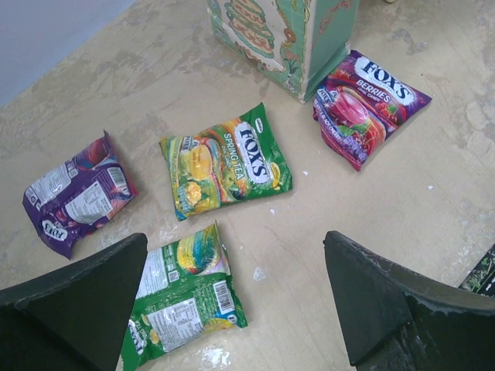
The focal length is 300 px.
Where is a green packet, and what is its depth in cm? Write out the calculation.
Position in the image: (186, 299)
Edge pixels: (152, 251), (187, 341)
Size in the image = √((187 − 152)² + (341 − 251)²) = 97 px
Physical size ≈ 11.8 cm
Depth = focal length × physical size ÷ size in the image = 300 × 11.8 ÷ 97 = 36.5 cm
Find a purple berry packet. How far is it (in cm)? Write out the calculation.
Position in the image: (76, 197)
Edge pixels: (36, 231), (123, 169)
Size in the image = √((123 − 36)² + (231 − 169)²) = 107 px
Physical size ≈ 15.2 cm
Depth = focal length × physical size ÷ size in the image = 300 × 15.2 ÷ 107 = 42.6 cm
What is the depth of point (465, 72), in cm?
44.1
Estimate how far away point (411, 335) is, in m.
0.072
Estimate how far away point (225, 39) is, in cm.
48.3
